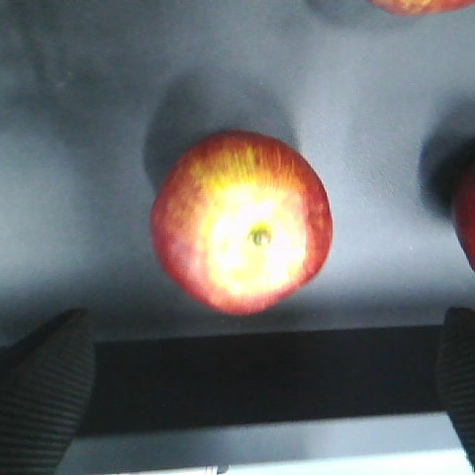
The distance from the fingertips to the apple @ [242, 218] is 0.059 metres.
